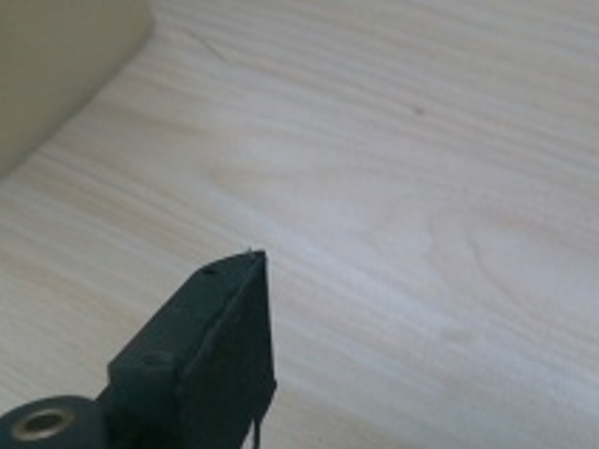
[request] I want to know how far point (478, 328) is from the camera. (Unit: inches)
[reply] 6.7 in, roughly.
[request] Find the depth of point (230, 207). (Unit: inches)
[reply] Around 8.2 in.
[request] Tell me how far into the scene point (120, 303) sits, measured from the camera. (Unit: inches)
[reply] Maybe 7.5 in.
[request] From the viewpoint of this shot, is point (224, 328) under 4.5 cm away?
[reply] No.
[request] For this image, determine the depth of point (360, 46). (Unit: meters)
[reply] 0.247 m or so.
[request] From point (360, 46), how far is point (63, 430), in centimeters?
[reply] Best guess: 20.8 cm.
